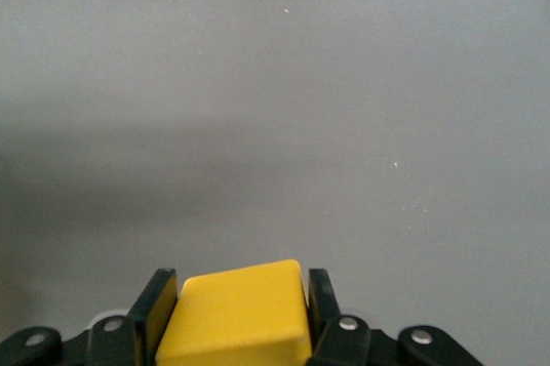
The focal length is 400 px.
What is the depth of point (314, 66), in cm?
52.9
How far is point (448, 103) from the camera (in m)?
0.526
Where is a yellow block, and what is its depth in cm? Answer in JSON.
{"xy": [234, 342], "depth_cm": 12.2}
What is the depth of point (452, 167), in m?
0.554
